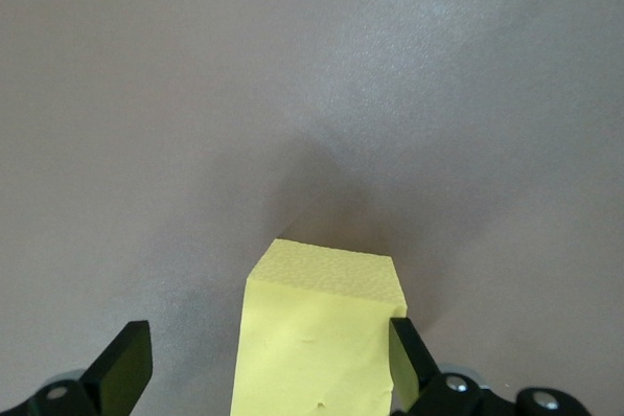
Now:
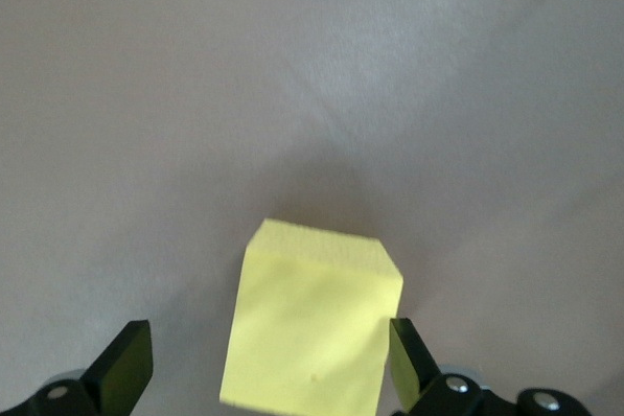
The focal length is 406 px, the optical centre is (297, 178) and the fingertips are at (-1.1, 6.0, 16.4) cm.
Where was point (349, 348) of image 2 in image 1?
[355, 377]
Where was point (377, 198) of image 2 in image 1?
[386, 215]
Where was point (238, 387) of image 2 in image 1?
[247, 415]
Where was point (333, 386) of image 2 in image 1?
[341, 414]
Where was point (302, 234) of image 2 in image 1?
[310, 256]
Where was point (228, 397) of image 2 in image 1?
out of view
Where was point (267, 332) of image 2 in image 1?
[271, 361]
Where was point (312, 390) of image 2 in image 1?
out of view
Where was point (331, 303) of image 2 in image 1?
[335, 331]
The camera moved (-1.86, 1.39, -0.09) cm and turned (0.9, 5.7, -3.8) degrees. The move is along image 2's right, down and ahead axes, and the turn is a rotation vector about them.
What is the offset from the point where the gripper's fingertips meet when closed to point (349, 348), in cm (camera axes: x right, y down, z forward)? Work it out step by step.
Match in image 1: (355, 377)
Lens distortion: small
Corrected for the turn = (355, 377) rotated by (-0.9, -5.7, 3.8) degrees = (301, 385)
Disparity in x = 301 - 349 = -48 px
Pixels from centre = 301 - 297 = 4 px
Depth = (focal length · move right - pixels from centre · move ahead) / disparity = (406 · (-1.86) - 4 · (-0.09)) / (-48) = (-755.16 - (-0.36)) / (-48) = -754.8 / (-48) = 15.7 cm
Right of the camera = (x - centre x) · depth / focal length = (349 - 297) · 15.7 / 406 = 2.0 cm
Down from the camera = (y - centre y) · depth / focal length = (348 - 178) · 15.7 / 406 = 6.6 cm
Offset = (right, down, depth) - fingertips = (2.0, 6.6, 15.7) - (-1.1, 6.0, 16.4) = (3.1, 0.6, -0.7) cm
Between the fingers? maybe
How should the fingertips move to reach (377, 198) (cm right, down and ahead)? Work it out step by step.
Match in image 1: (386, 215)
Lens distortion: small
Corrected for the turn = (386, 215) rotated by (-0.9, -5.7, 3.8) degrees = (342, 225)
Disparity in x = 342 - 377 = -35 px
Pixels from centre = 342 - 297 = 45 px
Depth = (focal length · move right - pixels from centre · move ahead) / disparity = (406 · (-1.86) - 45 · (-0.09)) / (-35) = (-755.16 - (-4.05)) / (-35) = -751.11 / (-35) = 21.5 cm
Right of the camera = (x - centre x) · depth / focal length = (377 - 297) · 21.5 / 406 = 4.2 cm
Down from the camera = (y - centre y) · depth / focal length = (198 - 178) · 21.5 / 406 = 1.1 cm
Offset = (right, down, depth) - fingertips = (4.2, 1.1, 21.5) - (-1.1, 6.0, 16.4) = (5.3, -4.9, 5.1) cm
Between the fingers? no
